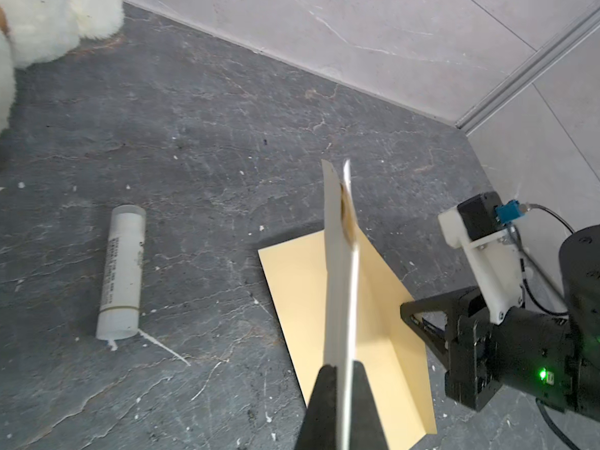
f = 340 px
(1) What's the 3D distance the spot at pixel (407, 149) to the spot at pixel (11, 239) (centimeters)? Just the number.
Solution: 56.9
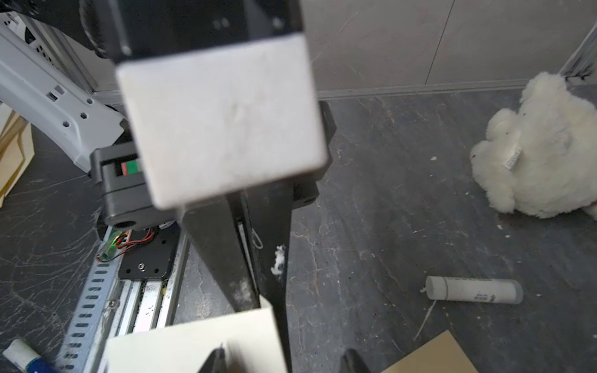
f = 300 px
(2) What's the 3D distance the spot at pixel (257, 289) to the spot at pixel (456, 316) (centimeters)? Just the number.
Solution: 32.4
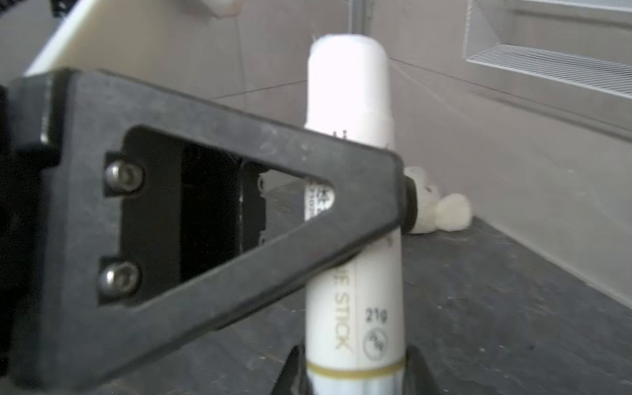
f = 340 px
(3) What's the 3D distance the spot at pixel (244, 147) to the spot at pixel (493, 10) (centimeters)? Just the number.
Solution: 53.6
